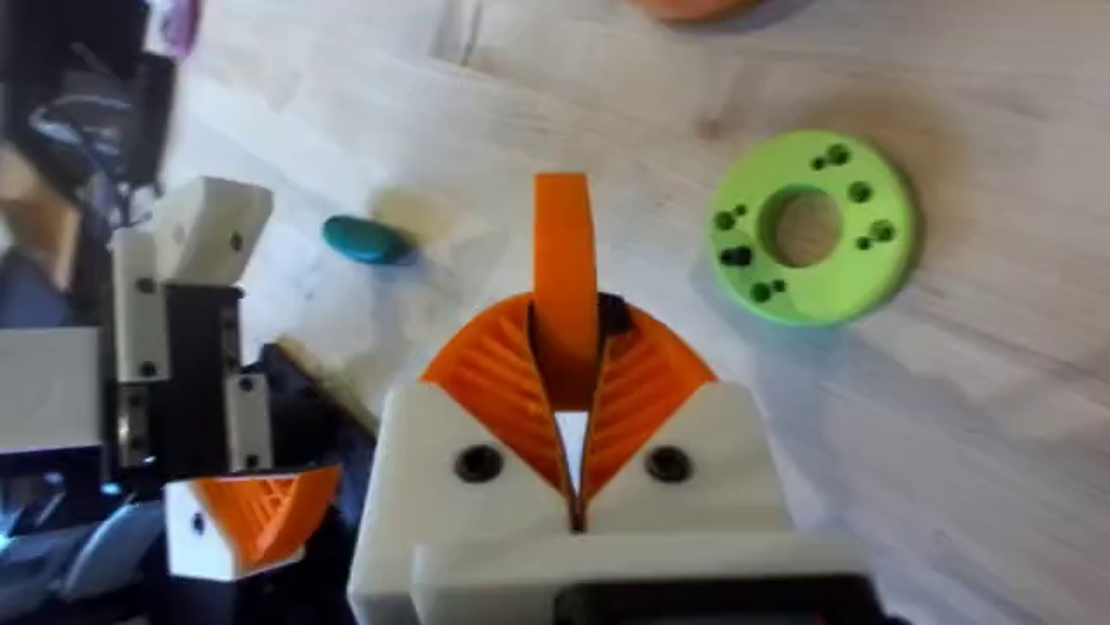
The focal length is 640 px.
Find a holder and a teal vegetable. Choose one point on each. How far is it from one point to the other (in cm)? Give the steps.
Holder: at (741, 188), depth ≈ 31.1 cm
Teal vegetable: at (366, 240), depth ≈ 46.3 cm
Gap across the image ≈ 23.1 cm
Depth gap = 46.3 − 31.1 = 15.2 cm
Straight-line distance = √(gap across the image² + depth gap²) = √(23.1² + 15.2²) = 27.7 cm
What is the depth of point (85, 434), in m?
0.30
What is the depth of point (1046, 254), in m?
0.26
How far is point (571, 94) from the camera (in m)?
0.41
